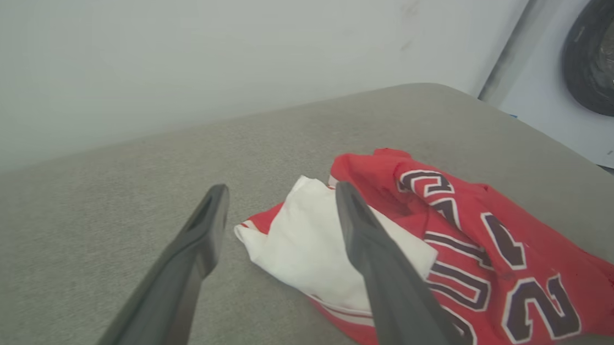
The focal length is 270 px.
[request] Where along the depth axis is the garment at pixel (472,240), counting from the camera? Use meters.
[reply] It's roughly 0.180 m from the lens.
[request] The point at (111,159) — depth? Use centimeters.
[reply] Looks like 32.8 cm.
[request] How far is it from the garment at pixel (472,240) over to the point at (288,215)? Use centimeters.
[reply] approx 13.6 cm
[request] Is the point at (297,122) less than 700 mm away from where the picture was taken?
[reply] Yes
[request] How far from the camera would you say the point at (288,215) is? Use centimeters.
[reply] Around 23.3 cm.
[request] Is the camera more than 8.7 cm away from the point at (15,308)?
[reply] Yes
